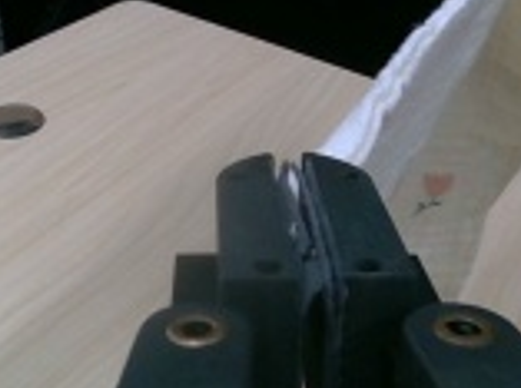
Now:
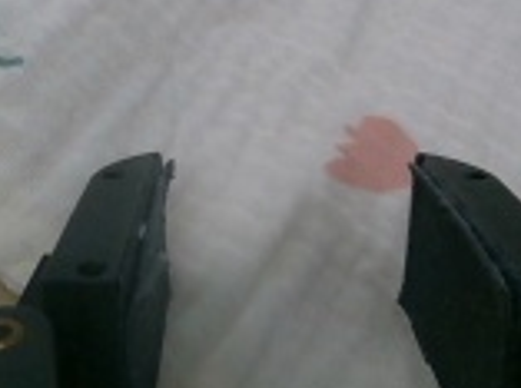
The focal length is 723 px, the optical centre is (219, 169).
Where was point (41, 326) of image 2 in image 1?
on the gripper
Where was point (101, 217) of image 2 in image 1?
on the gripper
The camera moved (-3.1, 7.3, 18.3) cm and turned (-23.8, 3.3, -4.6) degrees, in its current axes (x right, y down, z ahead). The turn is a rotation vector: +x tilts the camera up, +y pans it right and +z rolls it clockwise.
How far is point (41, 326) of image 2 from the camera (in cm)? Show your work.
In image 1: it moves with the camera, so can't triangulate
Depth by eye ≈ 6.8 cm
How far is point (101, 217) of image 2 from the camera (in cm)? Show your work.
In image 1: it moves with the camera, so can't triangulate
Depth by eye ≈ 8.1 cm
